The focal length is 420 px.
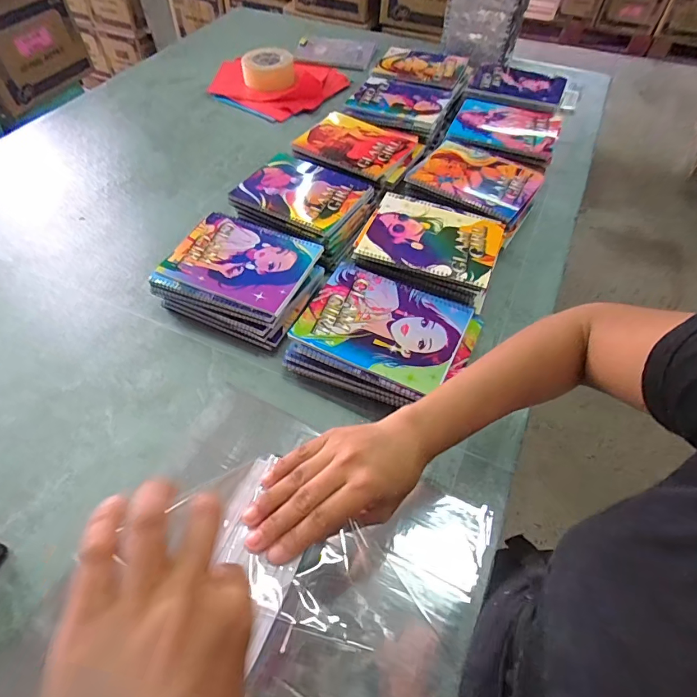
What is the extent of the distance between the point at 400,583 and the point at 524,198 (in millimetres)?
633

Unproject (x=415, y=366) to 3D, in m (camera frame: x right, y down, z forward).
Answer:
(0.080, 0.022, 0.511)

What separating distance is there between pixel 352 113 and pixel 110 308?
61.6 cm

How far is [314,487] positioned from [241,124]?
101.5 centimetres

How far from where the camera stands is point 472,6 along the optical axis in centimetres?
103.4

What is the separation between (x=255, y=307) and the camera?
567 millimetres

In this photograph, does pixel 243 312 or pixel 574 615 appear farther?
pixel 243 312

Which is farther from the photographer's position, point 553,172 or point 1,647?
point 553,172

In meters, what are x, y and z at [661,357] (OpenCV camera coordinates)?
(0.223, 0.006, 0.302)

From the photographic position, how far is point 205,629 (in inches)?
6.41

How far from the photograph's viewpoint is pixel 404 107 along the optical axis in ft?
3.031

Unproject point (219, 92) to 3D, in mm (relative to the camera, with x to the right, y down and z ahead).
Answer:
(-355, -704, 1164)

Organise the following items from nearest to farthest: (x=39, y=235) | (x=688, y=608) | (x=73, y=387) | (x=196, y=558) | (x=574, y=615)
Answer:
(x=196, y=558), (x=688, y=608), (x=574, y=615), (x=73, y=387), (x=39, y=235)

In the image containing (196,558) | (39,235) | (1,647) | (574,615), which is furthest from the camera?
(39,235)

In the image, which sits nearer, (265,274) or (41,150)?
(265,274)

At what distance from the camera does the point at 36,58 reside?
1701mm

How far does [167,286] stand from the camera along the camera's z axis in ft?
1.980

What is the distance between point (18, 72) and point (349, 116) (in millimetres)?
1658

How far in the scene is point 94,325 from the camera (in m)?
0.654

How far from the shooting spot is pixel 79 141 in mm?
998

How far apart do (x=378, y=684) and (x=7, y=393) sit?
58.7 centimetres

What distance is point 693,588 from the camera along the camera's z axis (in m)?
0.209

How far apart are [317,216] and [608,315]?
45.8 cm
